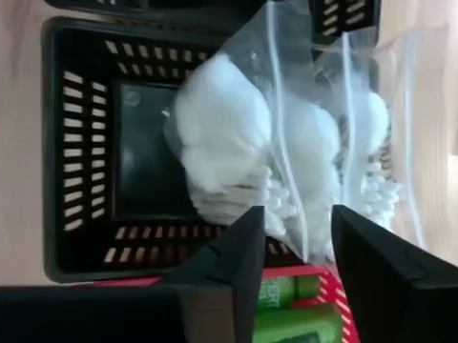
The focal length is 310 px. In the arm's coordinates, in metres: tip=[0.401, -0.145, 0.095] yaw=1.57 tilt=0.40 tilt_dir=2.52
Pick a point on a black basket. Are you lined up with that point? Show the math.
Black basket: at (86, 144)
Spot straight below the gripper: (283, 211)
Gap right in the picture ≈ -0.090 m
Gap up in the picture ≈ 0.030 m
Picture right, in the arm's axes = (cos(yaw), sin(yaw)) = (cos(1.57), sin(1.57)) = (0.001, 1.000)
Picture up, in the arm's axes = (-sin(yaw), cos(yaw)) = (-1.000, 0.001)
Move = gap right × picture right + gap up × picture up = -0.090 × (0.001, 1.000) + 0.030 × (-1.000, 0.001) = (-0.030, -0.090) m
Goal = tip + move = (0.401, -0.145) + (-0.030, -0.090) = (0.371, -0.235) m
Distance to move = √((-0.030)² + (-0.090)²) = 0.095 m
Lined up (within 0.02 m)? 0.095 ≥ 0.02, so no
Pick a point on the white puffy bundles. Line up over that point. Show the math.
White puffy bundles: at (258, 152)
Spot straight below the gripper: (283, 211)
Gap right in the picture ≈ -0.011 m
Gap up in the picture ≈ 0.025 m
Picture right, in the arm's axes = (cos(yaw), sin(yaw)) = (cos(1.57), sin(1.57)) = (0.001, 1.000)
Picture up, in the arm's axes = (-sin(yaw), cos(yaw)) = (-1.000, 0.001)
Move = gap right × picture right + gap up × picture up = -0.011 × (0.001, 1.000) + 0.025 × (-1.000, 0.001) = (-0.025, -0.011) m
Goal = tip + move = (0.401, -0.145) + (-0.025, -0.011) = (0.376, -0.156) m
Distance to move = √((-0.025)² + (-0.011)²) = 0.027 m
Lined up before the move (within 0.02 m)? 0.027 ≥ 0.02, so no
